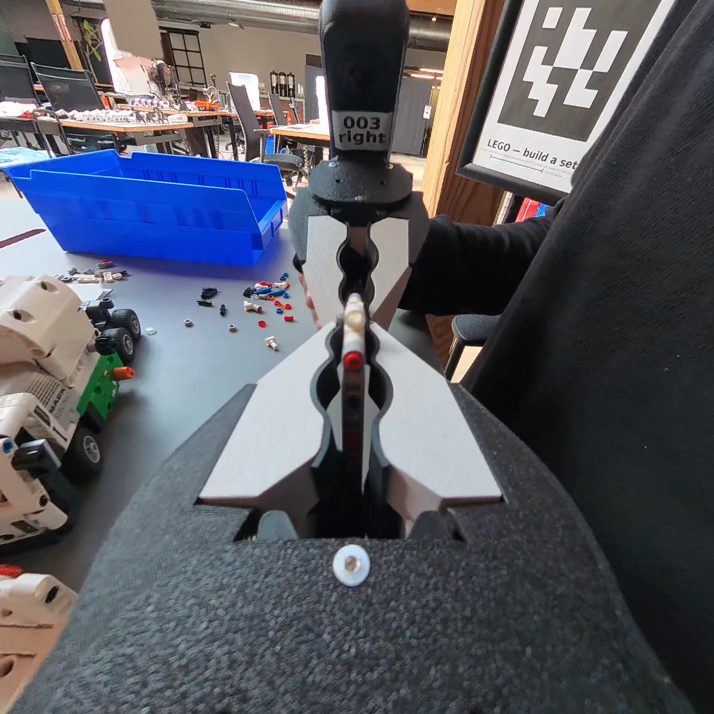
| nearest to cam (the surface at (159, 426)|the surface at (689, 132)) | the surface at (689, 132) |
| the surface at (701, 158) depth (from camera) | 14.0 centimetres |
| the surface at (198, 138) distance to camera | 374.4 centimetres |
| the surface at (47, 676) z-depth | 4.2 centimetres |
